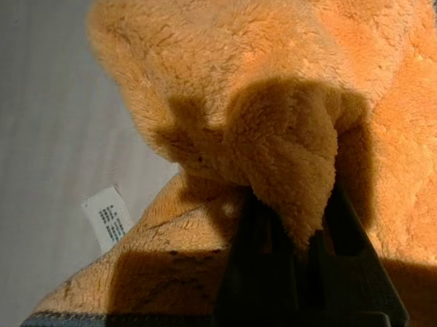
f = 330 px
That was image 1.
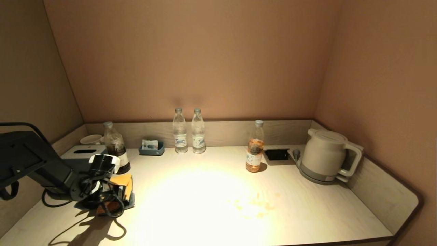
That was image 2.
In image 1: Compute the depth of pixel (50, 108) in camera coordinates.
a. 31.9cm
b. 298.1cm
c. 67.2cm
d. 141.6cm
a
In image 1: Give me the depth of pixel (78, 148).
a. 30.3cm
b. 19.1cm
a
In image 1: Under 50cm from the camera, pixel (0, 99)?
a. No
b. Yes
b
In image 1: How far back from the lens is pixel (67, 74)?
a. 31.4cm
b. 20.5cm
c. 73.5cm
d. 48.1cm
a
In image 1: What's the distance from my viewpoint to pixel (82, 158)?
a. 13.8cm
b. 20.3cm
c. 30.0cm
c
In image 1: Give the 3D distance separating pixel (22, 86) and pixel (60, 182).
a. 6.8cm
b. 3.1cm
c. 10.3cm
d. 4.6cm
c
